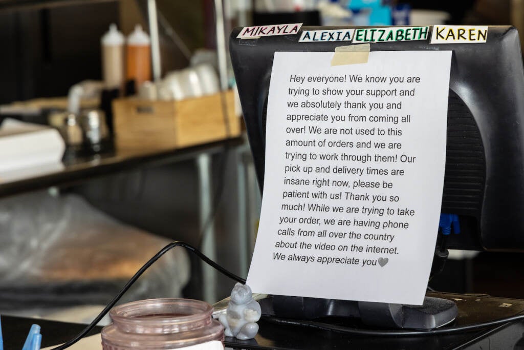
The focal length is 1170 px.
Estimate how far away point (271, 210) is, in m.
1.30
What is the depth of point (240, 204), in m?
3.38
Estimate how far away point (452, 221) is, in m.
1.37
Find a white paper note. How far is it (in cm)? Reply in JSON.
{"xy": [352, 177], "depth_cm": 126.9}
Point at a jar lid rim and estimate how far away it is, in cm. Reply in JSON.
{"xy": [157, 309], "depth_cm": 119.8}
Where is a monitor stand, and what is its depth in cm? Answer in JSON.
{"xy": [372, 310], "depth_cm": 130.2}
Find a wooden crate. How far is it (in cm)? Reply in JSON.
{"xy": [173, 122], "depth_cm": 290.8}
